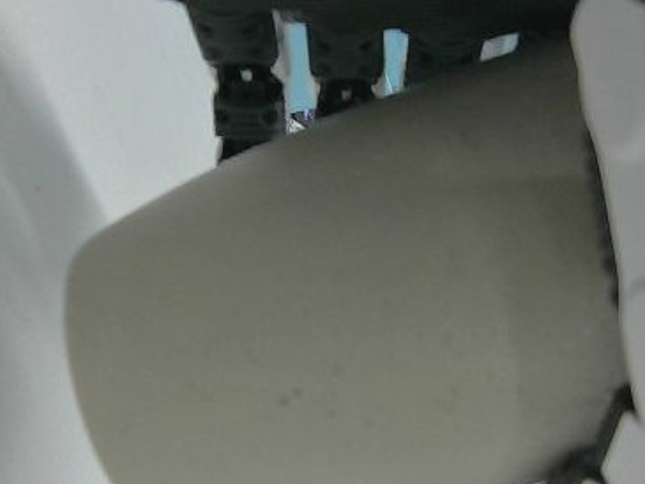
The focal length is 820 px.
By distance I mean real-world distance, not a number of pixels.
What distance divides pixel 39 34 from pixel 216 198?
16.6 centimetres

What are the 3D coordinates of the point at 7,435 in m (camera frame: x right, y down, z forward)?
(-0.070, 0.043, 0.185)

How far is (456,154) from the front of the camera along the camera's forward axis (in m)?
0.10

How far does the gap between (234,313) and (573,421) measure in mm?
45

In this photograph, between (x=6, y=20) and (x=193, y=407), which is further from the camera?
(x=6, y=20)

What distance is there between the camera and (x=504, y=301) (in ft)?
0.32

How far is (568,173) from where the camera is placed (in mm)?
97

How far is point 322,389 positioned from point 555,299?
0.03m

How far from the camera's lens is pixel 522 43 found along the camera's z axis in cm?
11.0

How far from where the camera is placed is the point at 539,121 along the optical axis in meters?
0.10

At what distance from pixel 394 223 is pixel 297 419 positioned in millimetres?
29

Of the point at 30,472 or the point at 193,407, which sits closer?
the point at 193,407

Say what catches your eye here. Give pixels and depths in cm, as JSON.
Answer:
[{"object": "tan cup", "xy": [343, 318], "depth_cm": 10.3}]

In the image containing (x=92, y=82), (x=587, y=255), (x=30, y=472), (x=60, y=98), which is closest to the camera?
(x=587, y=255)

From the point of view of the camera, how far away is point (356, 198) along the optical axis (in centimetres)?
10.5

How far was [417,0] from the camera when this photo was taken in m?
0.09

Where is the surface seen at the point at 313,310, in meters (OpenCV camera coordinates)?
(-0.001, 0.009, 0.104)

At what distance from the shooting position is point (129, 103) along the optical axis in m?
0.31
